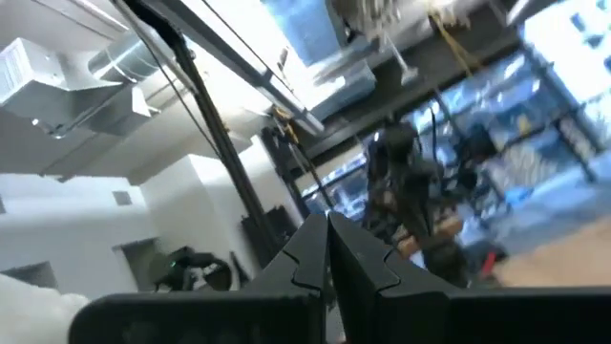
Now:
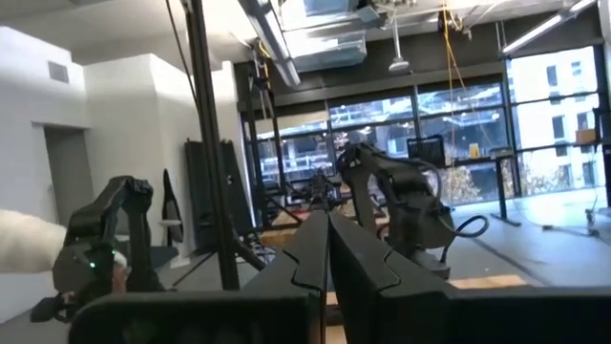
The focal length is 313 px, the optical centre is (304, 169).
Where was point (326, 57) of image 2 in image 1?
[340, 97]
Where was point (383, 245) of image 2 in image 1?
on the gripper
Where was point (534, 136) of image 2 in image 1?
[588, 85]
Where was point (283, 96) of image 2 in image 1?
[314, 147]
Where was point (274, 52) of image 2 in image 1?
[290, 110]
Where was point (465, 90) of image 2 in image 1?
[486, 72]
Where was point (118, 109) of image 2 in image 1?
[177, 211]
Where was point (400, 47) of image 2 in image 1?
[404, 60]
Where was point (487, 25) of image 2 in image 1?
[481, 6]
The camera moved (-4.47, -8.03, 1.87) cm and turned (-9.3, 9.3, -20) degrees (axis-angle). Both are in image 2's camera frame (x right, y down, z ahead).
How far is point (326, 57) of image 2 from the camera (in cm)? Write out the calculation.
Match in image 1: (340, 97)
Lens distortion: small
Corrected for the turn = (340, 97) rotated by (9.3, -9.3, 20) degrees = (323, 52)
Shift in y = 52 − 57 = -5 px, too small to triangulate
Estimated depth ≈ 442.9 cm
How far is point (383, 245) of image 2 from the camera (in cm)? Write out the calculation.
Match in image 1: it moves with the camera, so can't triangulate
Estimated depth ≈ 8.0 cm
